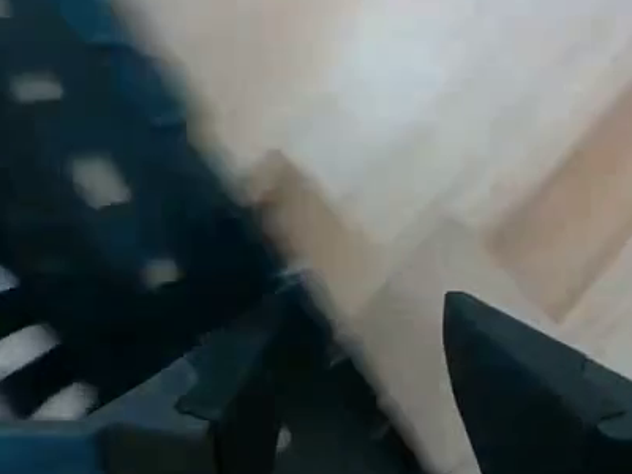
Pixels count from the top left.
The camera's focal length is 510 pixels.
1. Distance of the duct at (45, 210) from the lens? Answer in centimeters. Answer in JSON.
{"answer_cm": 11.2}
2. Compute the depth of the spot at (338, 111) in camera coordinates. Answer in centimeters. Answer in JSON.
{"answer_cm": 12.9}
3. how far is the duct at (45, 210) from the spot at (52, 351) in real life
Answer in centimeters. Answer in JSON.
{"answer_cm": 3.1}
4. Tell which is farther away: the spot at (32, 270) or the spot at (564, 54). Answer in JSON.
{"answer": "spot at (564, 54)"}
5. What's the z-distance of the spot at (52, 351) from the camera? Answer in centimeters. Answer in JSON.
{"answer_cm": 11.2}
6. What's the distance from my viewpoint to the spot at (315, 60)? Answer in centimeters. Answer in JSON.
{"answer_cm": 12.7}
